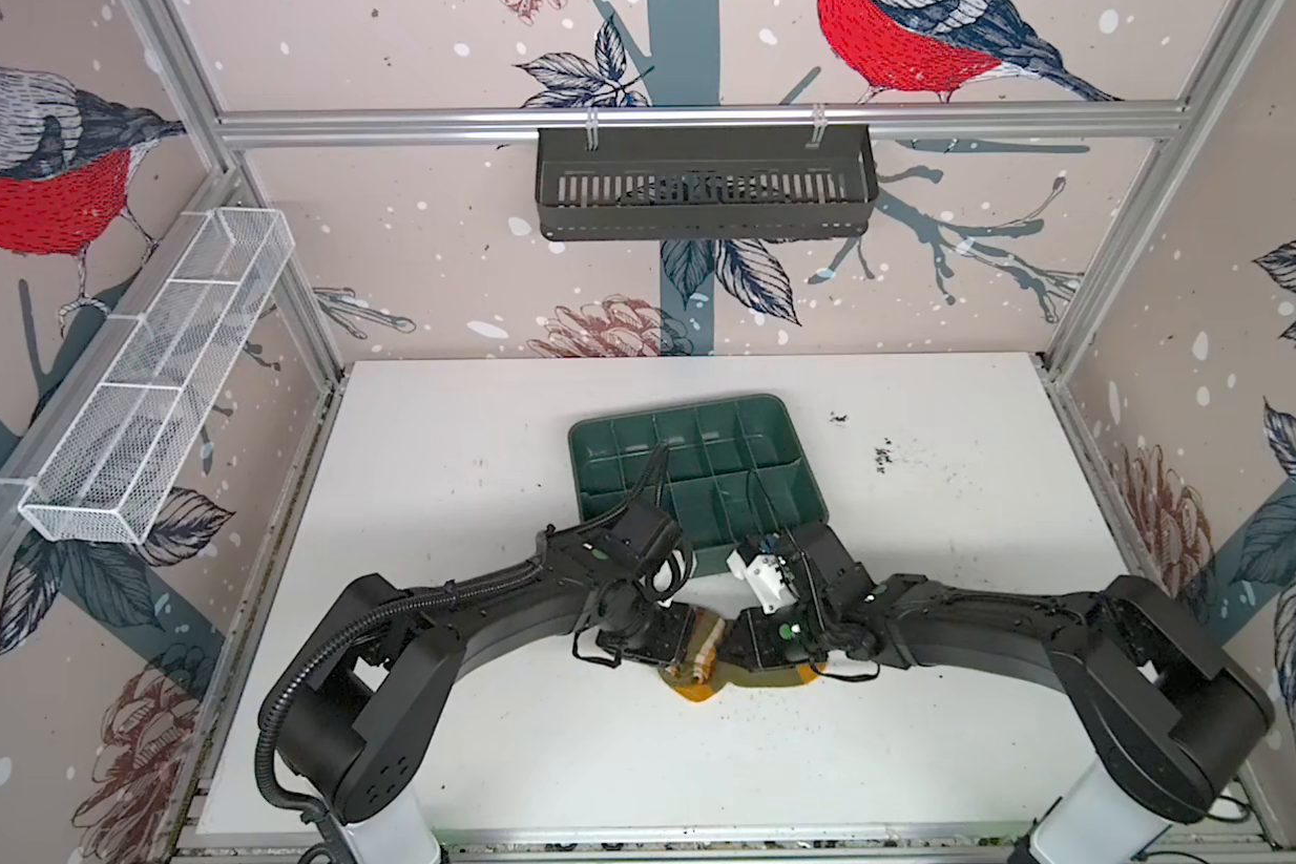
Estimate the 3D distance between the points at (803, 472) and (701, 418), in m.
0.162
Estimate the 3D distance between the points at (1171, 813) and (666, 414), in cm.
71.0
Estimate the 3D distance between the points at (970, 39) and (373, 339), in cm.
94.2
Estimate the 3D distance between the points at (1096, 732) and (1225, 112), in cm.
81.7
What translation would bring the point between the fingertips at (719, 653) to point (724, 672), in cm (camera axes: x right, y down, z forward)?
0.3, 1.7, -1.6
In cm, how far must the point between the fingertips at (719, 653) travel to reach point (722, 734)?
8.8
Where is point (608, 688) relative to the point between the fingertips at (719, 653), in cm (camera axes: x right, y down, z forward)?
-13.0, 3.8, -0.7
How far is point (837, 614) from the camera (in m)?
0.726
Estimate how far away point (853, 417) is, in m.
1.161
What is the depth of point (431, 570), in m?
1.001
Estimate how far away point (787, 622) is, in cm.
79.4
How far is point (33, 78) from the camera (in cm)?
70.2
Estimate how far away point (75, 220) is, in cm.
75.1
